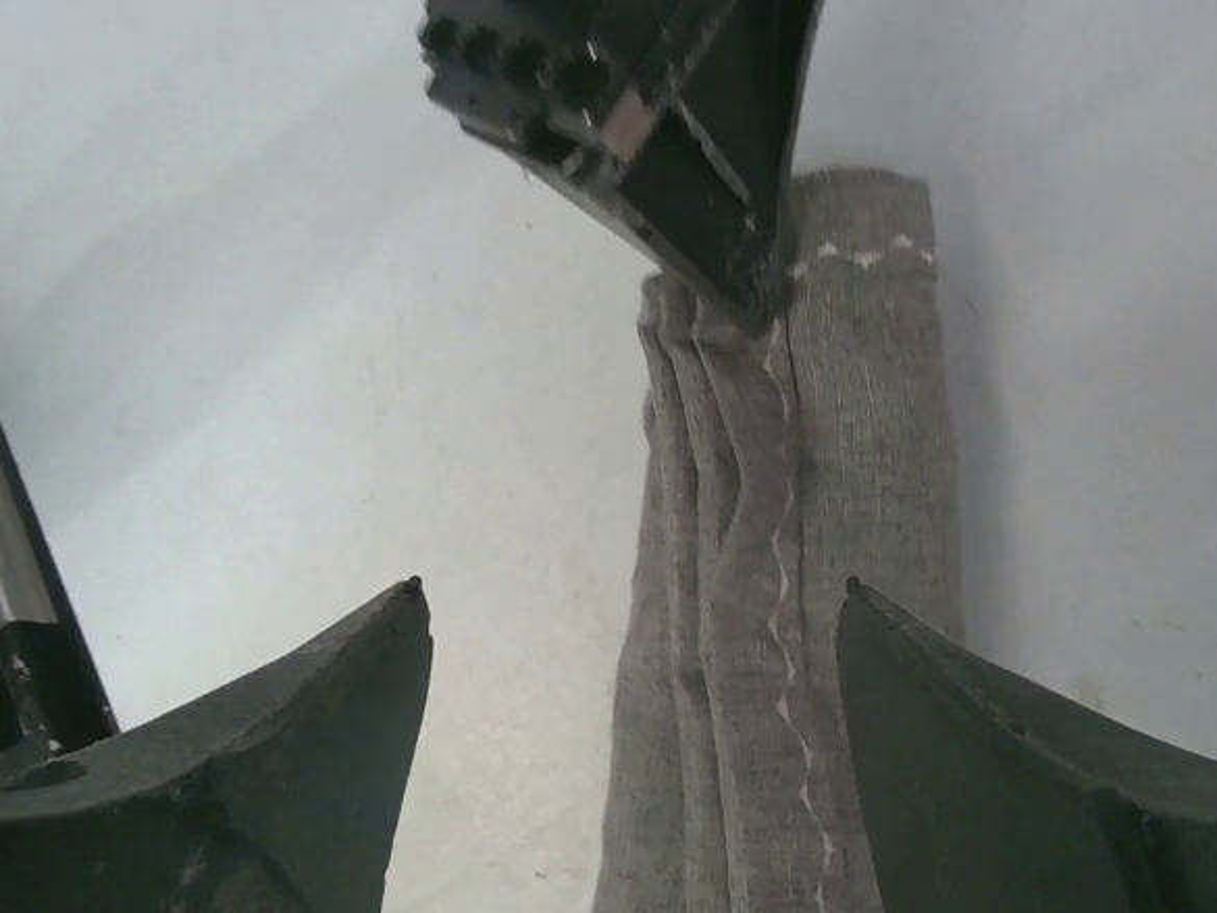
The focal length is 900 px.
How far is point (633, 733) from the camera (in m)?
0.254
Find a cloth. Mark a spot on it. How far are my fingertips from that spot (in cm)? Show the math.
Where the fingertips would meet: pixel (630, 601), depth ≈ 14.9 cm
Cloth: pixel (799, 477), depth ≈ 24.2 cm
Forward = object depth − fingertip depth = 24.2 − 14.9 = 9.3 cm
Right of the fingertips ≈ 4.5 cm
Down from the fingertips ≈ -2.3 cm
Total distance = √(forward² + right² + down²) = √(9.3² + 4.5² + (-2.3)²) = 10.6 cm
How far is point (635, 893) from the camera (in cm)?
24.0
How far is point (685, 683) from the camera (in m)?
0.244
